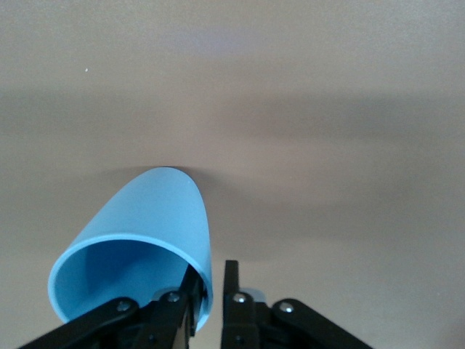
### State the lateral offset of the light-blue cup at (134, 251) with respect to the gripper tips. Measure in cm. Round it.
Approximately 6 cm to the left.

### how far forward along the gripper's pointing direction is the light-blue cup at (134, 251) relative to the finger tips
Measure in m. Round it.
Still 0.04 m.

